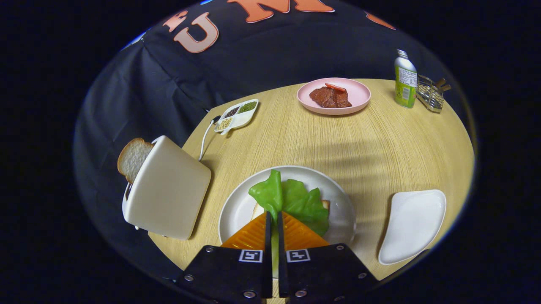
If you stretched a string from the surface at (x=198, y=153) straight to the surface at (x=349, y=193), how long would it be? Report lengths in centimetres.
46.8
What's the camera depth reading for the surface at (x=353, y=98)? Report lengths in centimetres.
30.1
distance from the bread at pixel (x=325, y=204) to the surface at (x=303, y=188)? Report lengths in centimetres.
4.1
